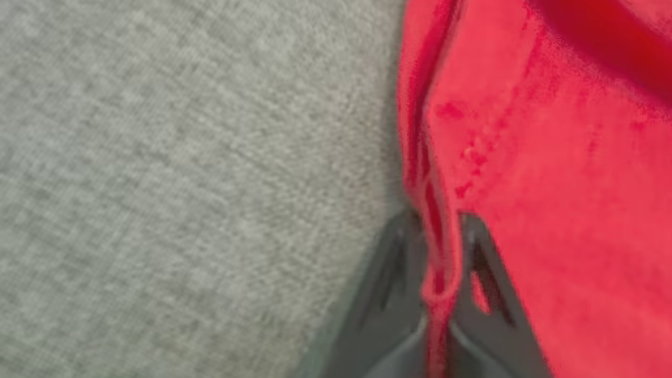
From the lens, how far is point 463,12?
0.360 feet

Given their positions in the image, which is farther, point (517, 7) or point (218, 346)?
point (517, 7)

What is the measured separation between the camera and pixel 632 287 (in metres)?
0.107

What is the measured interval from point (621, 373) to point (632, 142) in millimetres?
44

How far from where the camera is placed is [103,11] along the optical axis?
9.4 centimetres

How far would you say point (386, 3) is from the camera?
10.9cm

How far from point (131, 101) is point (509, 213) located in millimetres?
60

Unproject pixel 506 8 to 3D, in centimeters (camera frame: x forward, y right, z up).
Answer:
(11.4, 3.1, 3.3)

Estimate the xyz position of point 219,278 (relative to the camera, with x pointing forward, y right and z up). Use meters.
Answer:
(0.090, -0.016, -0.012)

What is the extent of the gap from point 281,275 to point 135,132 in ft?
0.093

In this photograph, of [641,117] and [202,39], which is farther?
[641,117]

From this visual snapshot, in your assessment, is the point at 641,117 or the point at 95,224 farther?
the point at 641,117

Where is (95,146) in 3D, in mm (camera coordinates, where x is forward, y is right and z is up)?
(89, -32, 6)

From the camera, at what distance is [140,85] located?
0.093 meters

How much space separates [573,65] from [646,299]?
0.150 ft

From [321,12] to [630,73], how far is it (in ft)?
0.200

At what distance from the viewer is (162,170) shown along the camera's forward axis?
9.1 centimetres

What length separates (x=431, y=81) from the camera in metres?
0.106

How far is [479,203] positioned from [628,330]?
0.113 feet

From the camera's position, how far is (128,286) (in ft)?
0.284

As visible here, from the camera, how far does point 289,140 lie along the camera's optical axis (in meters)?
0.098
